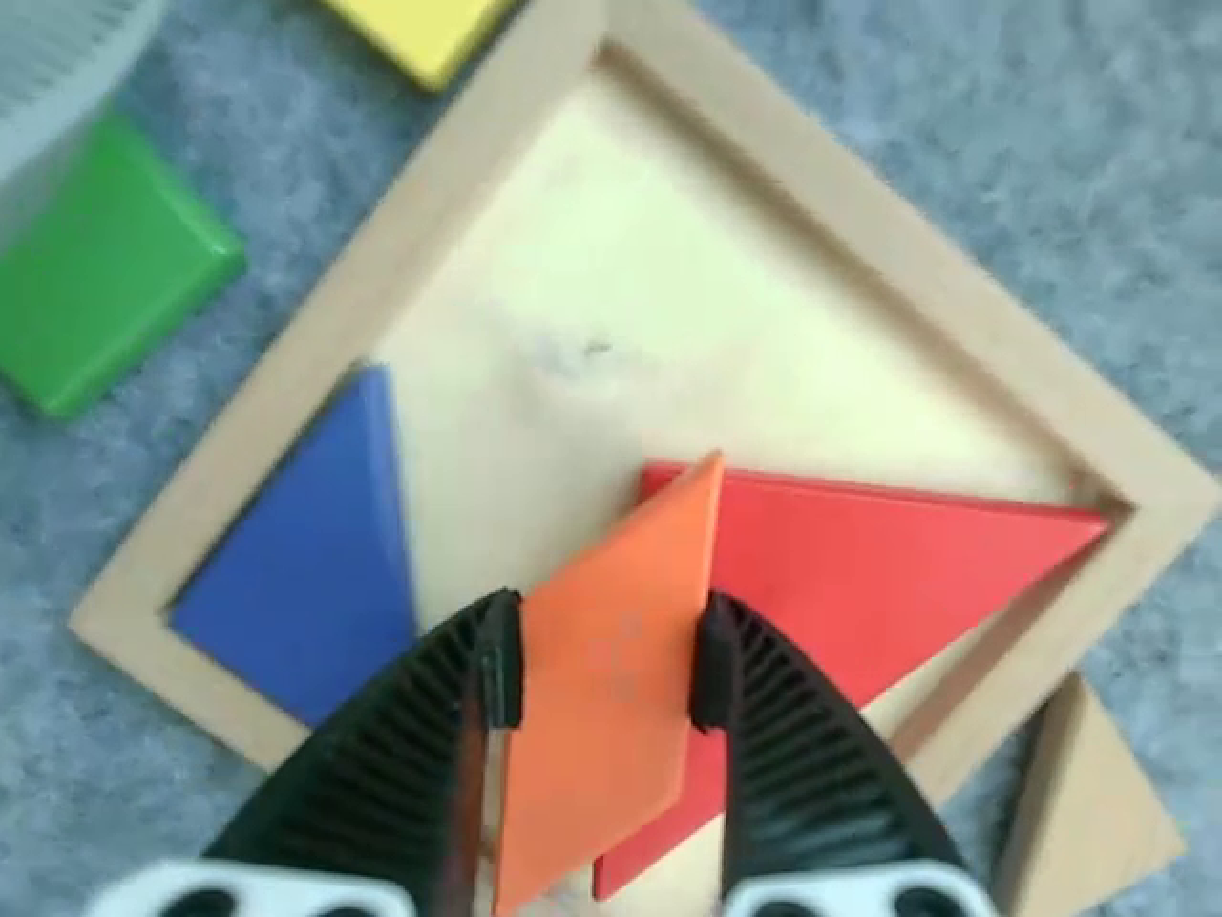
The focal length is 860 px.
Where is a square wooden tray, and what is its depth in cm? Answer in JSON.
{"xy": [879, 258], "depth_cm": 11.8}
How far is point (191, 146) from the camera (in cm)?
11.9
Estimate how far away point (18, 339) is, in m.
0.115
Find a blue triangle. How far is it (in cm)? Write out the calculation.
Position in the image: (308, 575)
Endpoints: (262, 487), (412, 603)
Apparent size = √((412 - 262)² + (603 - 487)²) = 190 px
True size ≈ 2.6 cm
Distance from the camera = focal length × true size / apparent size = 860 × 2.6 / 190 = 11.8 cm
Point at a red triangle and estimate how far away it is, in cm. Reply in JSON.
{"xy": [879, 554], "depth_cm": 12.2}
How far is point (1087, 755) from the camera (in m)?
0.129
